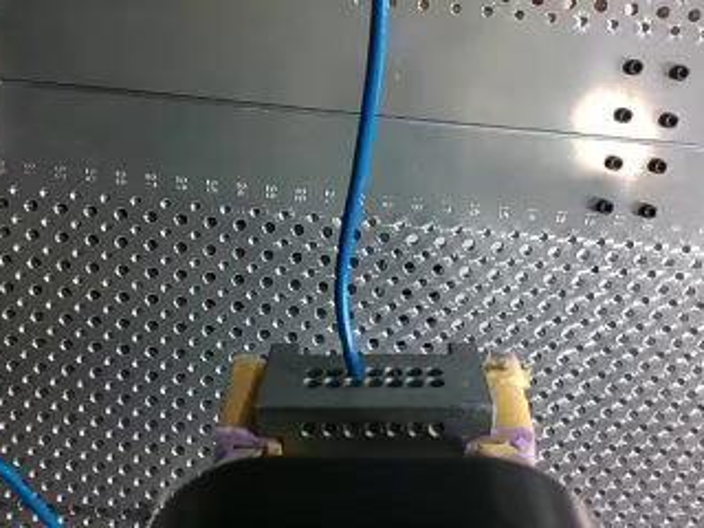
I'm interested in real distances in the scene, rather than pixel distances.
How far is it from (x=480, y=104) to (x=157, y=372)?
11.75 inches

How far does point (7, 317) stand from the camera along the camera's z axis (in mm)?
482

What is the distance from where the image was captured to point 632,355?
1.584ft

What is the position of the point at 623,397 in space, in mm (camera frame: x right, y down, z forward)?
(204, 100, 492)

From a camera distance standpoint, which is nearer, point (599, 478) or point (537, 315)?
point (537, 315)

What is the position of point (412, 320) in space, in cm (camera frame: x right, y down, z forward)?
(4.4, 4.1, 47.7)

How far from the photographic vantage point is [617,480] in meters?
0.514

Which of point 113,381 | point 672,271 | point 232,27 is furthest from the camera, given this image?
point 113,381

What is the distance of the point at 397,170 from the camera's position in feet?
1.467

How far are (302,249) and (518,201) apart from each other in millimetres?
152

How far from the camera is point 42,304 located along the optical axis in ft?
1.567

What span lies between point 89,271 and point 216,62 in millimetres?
171

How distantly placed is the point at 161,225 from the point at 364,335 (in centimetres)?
16.2

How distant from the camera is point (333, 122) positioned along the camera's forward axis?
1.440ft

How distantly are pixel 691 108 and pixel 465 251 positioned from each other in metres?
0.173

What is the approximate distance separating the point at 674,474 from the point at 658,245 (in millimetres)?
188

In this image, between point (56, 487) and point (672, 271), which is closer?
point (672, 271)

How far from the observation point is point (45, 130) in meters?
0.444

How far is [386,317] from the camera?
0.477m

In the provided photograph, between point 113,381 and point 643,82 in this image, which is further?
point 113,381

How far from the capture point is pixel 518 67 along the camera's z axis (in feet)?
1.402

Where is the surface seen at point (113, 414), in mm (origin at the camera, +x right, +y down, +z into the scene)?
(-180, 114, 502)

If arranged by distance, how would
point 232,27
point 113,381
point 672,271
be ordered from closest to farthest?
1. point 232,27
2. point 672,271
3. point 113,381
